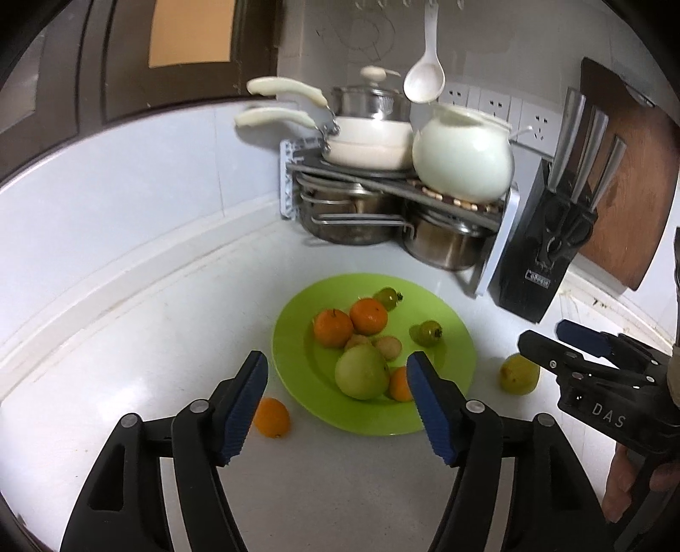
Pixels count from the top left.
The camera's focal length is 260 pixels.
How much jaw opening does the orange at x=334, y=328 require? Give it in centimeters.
4.1 centimeters

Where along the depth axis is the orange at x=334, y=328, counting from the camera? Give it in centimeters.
25.9 centimeters

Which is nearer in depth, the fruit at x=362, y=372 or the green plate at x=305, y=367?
the fruit

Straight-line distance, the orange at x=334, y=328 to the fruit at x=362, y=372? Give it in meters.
0.064 meters

